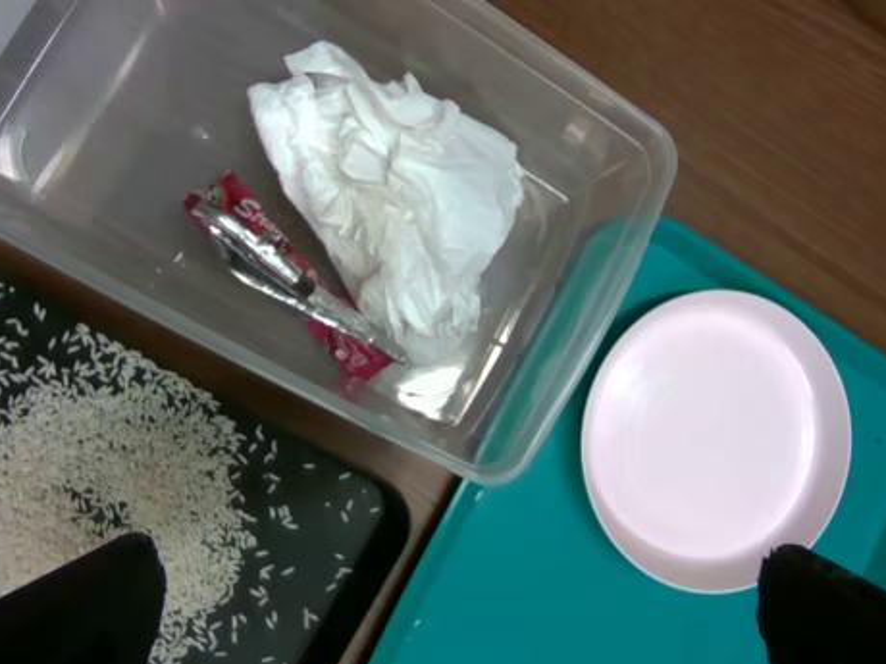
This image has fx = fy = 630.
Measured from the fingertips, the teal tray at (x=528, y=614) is 0.313 meters away.
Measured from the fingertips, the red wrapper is 0.253 meters away.
